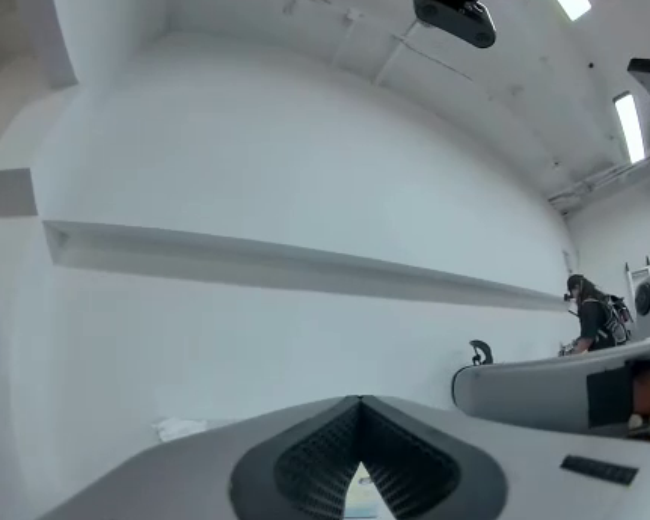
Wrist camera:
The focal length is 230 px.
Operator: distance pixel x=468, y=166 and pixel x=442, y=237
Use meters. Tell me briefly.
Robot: Looks like 0.99 meters.
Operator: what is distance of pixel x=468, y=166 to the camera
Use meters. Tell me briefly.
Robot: Roughly 1.76 meters.
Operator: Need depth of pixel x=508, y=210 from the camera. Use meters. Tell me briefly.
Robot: Pixel x=508, y=210 sits about 1.83 meters away.
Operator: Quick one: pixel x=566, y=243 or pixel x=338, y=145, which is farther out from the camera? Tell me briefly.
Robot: Pixel x=566, y=243 lies farther out.
